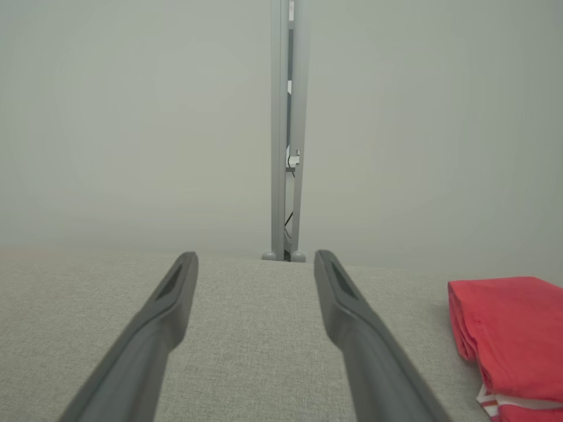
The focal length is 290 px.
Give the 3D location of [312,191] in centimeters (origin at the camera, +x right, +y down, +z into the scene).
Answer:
(7.3, -4.6, 70.6)

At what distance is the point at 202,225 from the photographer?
0.737m

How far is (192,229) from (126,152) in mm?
251

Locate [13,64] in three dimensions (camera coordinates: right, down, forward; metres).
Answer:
(-0.625, -0.346, 0.592)

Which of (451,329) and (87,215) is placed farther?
(87,215)

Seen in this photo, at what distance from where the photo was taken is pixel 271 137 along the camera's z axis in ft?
2.153

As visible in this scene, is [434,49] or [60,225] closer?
[434,49]

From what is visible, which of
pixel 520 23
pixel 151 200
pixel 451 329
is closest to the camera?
pixel 451 329

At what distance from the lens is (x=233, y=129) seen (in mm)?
651

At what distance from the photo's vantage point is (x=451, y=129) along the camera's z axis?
2.030 ft

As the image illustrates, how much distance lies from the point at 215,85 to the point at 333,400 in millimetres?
603

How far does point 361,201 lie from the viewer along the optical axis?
0.700m

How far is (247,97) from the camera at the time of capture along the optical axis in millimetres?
627

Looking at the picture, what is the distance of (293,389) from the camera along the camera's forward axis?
0.241 m

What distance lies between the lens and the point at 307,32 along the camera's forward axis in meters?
0.585

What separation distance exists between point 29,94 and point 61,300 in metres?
0.584

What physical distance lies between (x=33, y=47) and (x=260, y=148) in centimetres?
57.0

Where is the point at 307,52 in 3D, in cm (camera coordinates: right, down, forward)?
(5.3, -32.7, 59.8)

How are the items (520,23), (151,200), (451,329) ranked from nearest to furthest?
(451,329) → (520,23) → (151,200)

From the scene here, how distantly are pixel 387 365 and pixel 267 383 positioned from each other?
21.3cm

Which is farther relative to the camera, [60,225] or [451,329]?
[60,225]

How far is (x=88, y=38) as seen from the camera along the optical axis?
58.0 cm

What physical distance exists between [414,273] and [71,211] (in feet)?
2.698
